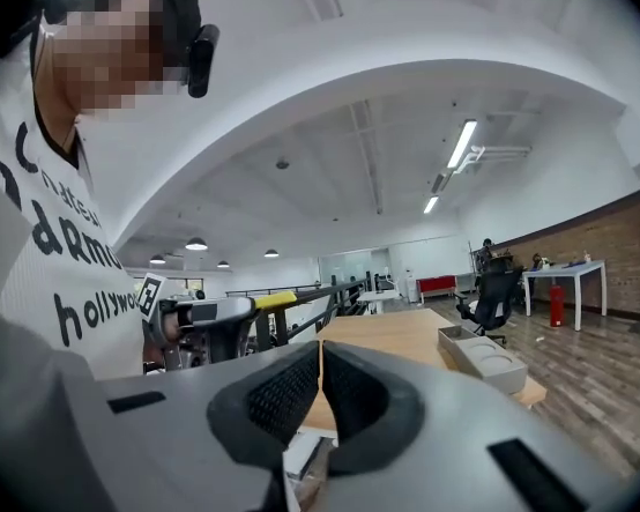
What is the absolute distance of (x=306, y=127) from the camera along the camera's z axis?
253.5 cm

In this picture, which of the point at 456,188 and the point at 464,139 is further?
the point at 456,188

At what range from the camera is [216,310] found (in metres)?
0.187

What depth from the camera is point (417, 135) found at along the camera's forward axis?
100.41 inches

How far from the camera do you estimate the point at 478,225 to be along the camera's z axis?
3.971 m

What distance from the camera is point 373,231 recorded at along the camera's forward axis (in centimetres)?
593.8

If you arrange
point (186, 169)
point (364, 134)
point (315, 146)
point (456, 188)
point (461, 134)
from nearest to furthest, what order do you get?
point (186, 169)
point (461, 134)
point (364, 134)
point (315, 146)
point (456, 188)

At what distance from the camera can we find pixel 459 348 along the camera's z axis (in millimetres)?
418

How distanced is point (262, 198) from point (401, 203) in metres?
4.461

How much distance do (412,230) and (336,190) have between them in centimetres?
313.6

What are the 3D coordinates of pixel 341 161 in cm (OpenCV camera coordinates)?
(45.1, -202.3, 343.8)

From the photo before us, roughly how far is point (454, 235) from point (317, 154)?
5304 millimetres

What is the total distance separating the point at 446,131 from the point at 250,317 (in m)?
3.910

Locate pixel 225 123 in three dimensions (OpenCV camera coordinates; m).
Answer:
(-0.718, -1.010, 1.046)

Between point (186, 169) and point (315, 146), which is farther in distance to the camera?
point (315, 146)

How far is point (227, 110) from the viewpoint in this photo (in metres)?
1.092

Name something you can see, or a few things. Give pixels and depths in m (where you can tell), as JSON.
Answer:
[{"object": "box", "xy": [489, 360]}, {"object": "knife", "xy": [270, 299], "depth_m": 0.196}]

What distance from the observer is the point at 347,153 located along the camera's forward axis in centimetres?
319.3
